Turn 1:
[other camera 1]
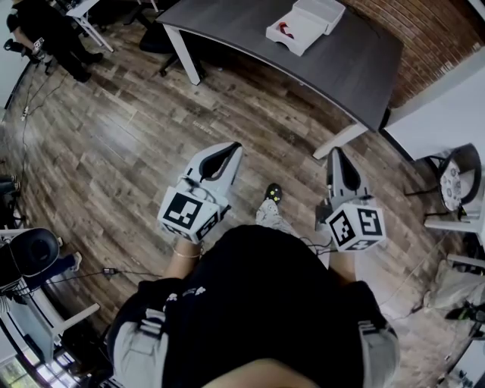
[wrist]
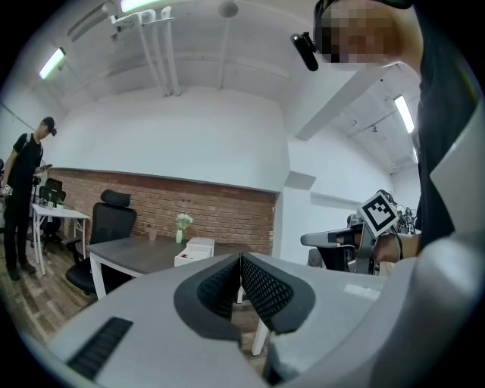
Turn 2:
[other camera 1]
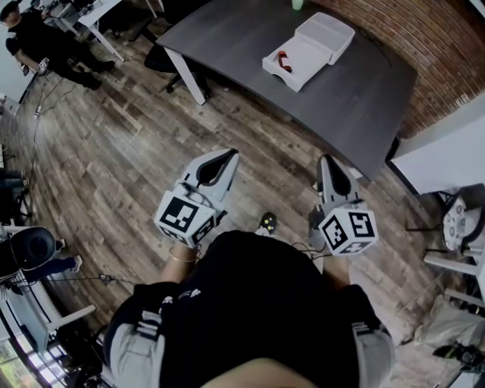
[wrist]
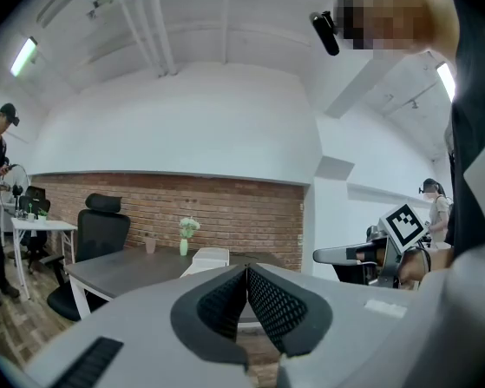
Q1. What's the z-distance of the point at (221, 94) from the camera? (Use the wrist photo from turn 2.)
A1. The point at (221, 94) sits about 127 centimeters away.

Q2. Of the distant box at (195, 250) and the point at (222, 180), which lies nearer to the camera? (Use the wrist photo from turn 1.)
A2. Looks like the distant box at (195, 250).

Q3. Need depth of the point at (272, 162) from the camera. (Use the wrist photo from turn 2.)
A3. Approximately 117 centimeters.

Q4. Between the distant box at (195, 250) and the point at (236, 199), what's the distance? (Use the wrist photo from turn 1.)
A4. Around 77 centimeters, point to point.

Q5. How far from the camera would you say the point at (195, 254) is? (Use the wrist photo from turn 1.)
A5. Roughly 75 centimeters from the viewpoint.

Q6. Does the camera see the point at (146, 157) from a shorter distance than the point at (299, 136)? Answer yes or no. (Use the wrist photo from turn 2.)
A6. yes

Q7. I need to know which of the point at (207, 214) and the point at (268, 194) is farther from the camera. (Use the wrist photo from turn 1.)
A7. The point at (268, 194), by depth.

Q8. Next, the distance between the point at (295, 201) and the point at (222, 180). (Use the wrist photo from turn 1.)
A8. It's about 92 centimeters.

